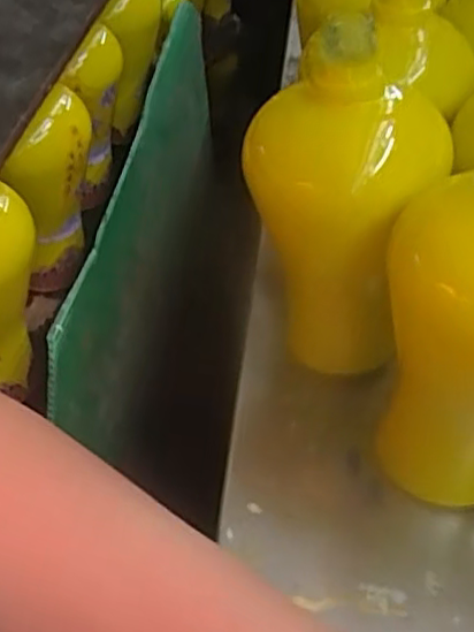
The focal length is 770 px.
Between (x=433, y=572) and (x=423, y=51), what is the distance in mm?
293

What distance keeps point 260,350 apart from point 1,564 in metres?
0.275

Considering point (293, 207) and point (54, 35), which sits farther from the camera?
point (54, 35)

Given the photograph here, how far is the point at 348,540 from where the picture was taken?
0.417 metres

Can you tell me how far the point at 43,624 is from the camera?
264mm

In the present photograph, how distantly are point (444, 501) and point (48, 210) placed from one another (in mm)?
351

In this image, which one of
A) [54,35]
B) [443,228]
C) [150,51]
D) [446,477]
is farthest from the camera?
[150,51]

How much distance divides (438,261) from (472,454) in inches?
4.09

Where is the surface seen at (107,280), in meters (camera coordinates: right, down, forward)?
(-0.103, -0.028, 0.602)

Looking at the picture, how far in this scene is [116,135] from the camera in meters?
0.800

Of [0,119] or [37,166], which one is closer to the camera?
[0,119]

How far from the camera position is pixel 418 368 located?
0.384 meters

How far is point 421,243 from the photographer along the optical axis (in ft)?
1.208

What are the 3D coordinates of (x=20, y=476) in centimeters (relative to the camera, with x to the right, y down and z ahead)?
(-8.3, 6.2, 29.1)

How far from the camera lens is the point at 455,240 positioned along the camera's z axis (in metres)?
0.355

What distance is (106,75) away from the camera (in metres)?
0.629

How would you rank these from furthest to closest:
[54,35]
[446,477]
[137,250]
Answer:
[137,250]
[54,35]
[446,477]

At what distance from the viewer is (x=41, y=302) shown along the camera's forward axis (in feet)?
2.131

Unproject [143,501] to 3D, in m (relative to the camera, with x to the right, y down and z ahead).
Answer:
(-0.036, 0.070, 0.293)

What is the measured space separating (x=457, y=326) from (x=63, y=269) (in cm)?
39.1

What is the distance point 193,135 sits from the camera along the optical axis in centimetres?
78.6

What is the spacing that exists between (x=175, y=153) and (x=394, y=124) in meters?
0.362

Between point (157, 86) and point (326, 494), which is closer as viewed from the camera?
point (326, 494)
